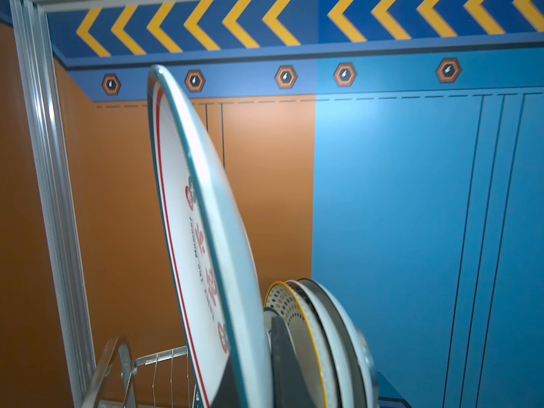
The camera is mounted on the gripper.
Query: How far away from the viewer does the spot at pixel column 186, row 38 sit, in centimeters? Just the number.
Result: 47.5
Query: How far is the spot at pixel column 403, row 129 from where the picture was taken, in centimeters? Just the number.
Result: 47.5
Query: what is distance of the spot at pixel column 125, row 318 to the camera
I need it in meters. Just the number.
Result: 0.614
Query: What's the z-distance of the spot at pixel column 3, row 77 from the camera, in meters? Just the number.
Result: 0.444
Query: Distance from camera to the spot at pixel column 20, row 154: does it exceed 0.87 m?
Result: no
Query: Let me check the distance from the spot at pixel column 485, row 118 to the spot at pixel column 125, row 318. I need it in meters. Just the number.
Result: 0.942
